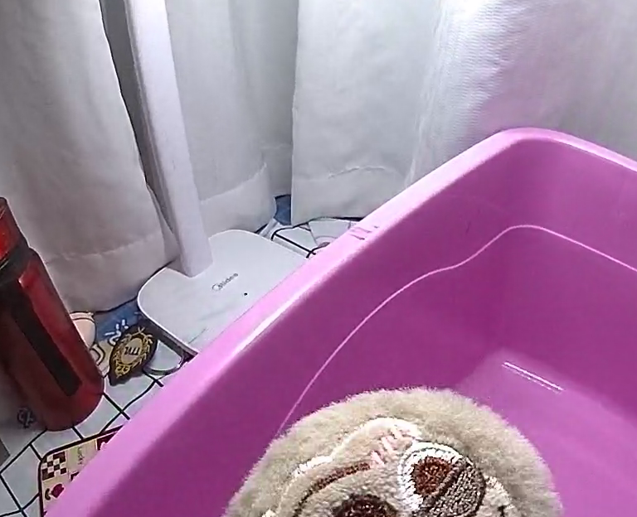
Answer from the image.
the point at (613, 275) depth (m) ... 0.29
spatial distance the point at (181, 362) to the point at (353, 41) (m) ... 0.30
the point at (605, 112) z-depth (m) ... 0.31
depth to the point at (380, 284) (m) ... 0.22
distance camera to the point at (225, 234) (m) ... 0.51
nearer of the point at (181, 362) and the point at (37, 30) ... point at (37, 30)
